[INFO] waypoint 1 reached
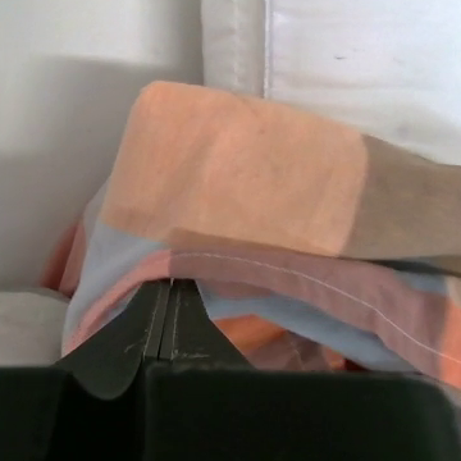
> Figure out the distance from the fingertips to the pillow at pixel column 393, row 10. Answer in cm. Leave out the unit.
12.8
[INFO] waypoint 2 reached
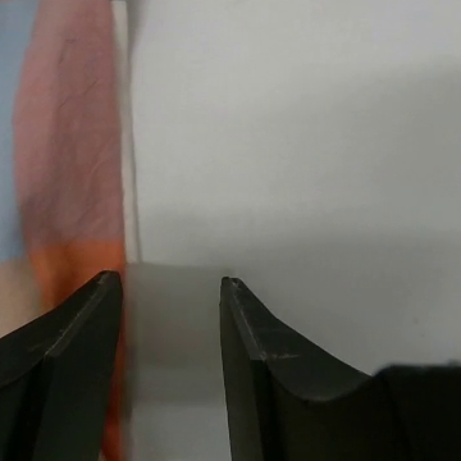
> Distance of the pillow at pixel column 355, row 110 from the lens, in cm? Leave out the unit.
14.2
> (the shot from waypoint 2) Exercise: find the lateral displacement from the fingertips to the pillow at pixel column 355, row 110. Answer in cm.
5.4 to the right
